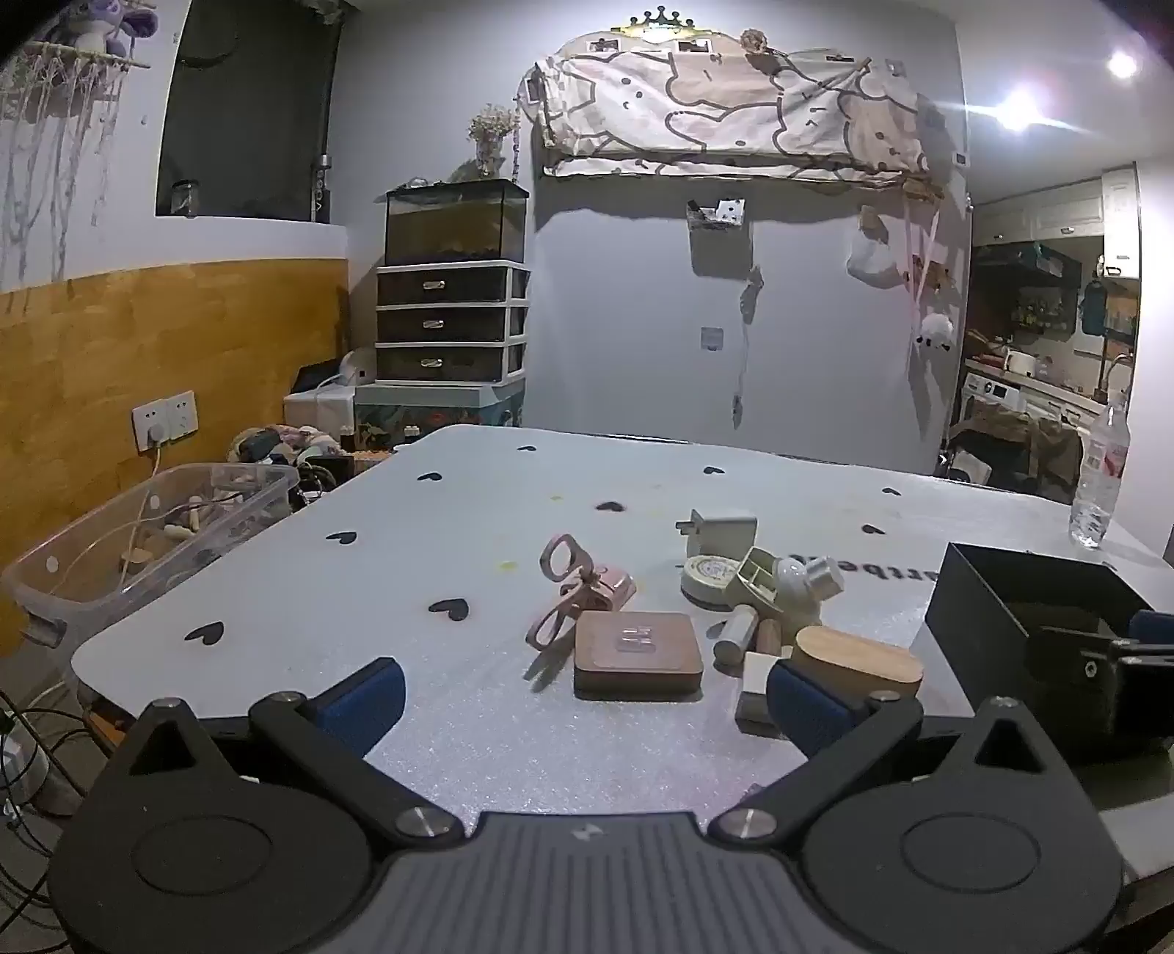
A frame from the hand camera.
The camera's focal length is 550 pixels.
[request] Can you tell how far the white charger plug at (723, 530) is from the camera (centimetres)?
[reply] Approximately 44.1 centimetres.
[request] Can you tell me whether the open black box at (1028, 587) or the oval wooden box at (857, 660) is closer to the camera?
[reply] The oval wooden box is closest.
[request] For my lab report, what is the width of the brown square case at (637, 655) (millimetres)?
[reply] About 76 millimetres.
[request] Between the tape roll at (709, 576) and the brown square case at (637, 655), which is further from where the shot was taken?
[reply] The more distant is the tape roll.
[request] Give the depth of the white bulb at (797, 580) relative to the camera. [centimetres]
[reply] The white bulb at (797, 580) sits about 36.1 centimetres away.
